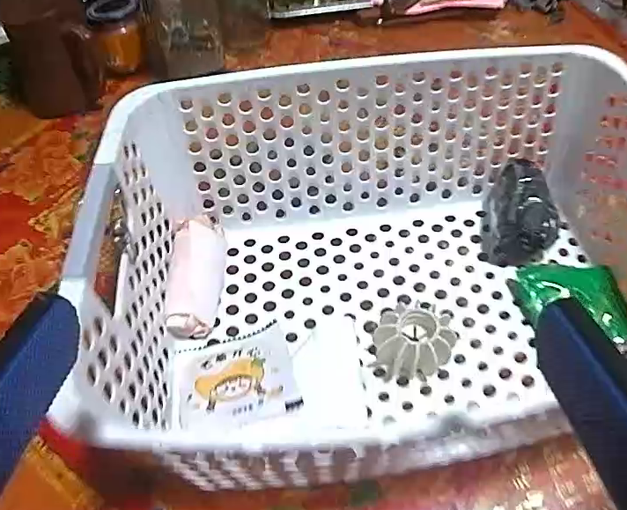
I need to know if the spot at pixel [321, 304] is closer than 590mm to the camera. Yes
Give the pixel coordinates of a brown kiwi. Not visible
